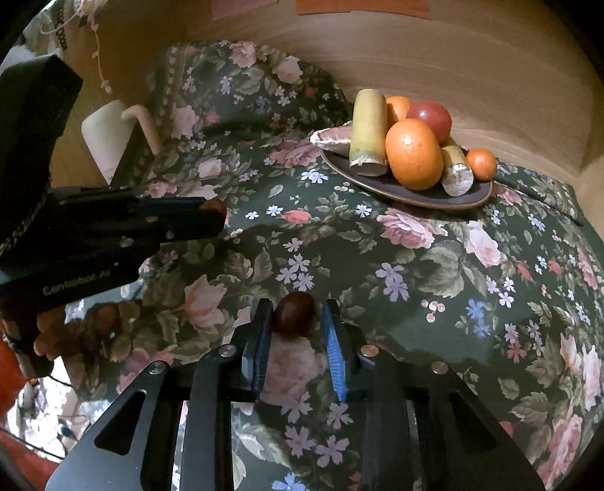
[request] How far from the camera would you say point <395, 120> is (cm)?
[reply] 21.1 cm
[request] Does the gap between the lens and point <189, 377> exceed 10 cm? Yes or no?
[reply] No
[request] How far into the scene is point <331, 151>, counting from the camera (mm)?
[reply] 220 mm
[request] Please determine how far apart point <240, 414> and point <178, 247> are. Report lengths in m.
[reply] 0.127 m
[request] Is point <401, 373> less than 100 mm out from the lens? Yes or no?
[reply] Yes
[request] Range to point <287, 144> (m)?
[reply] 0.268 m
